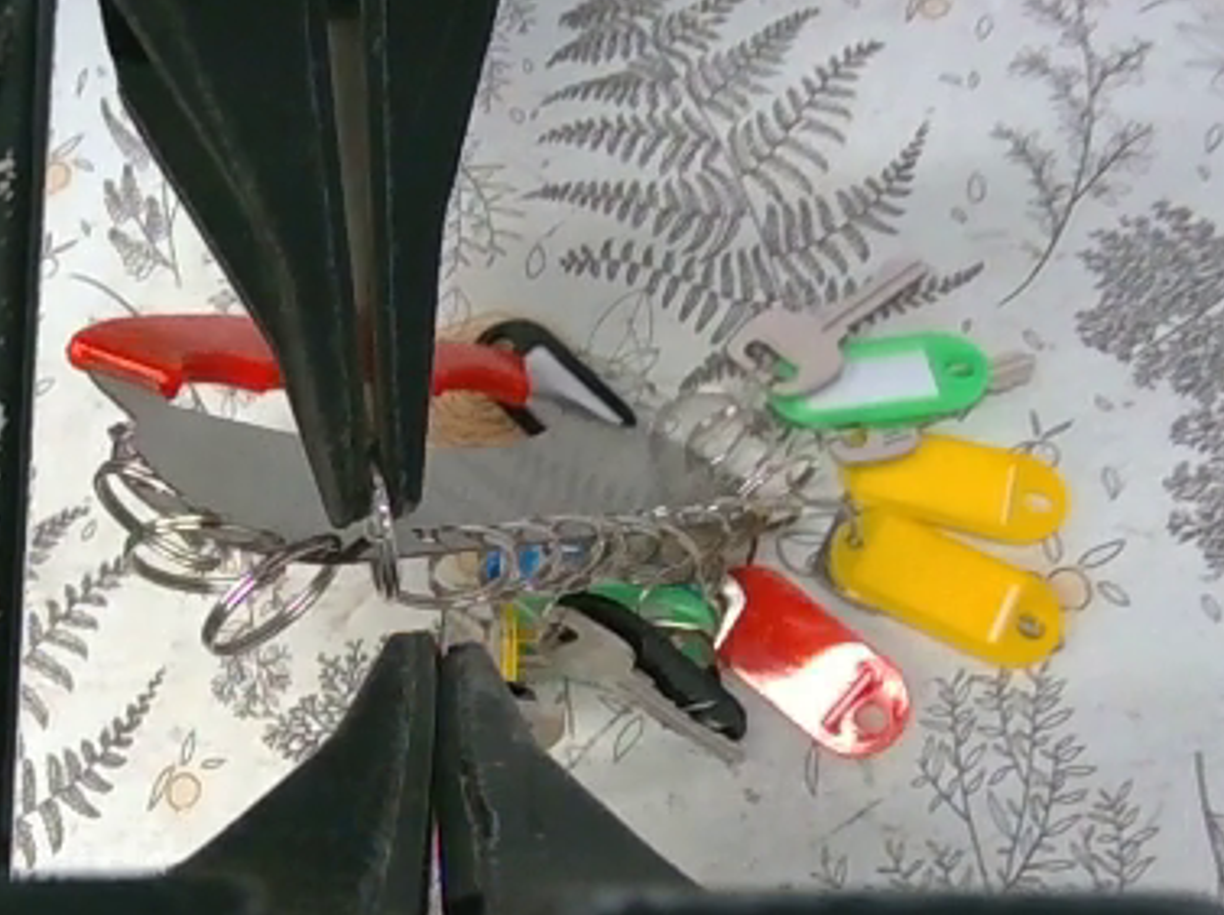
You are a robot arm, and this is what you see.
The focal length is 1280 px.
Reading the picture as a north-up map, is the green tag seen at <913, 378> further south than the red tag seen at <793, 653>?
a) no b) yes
a
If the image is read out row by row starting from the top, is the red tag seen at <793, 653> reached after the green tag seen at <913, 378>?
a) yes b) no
a
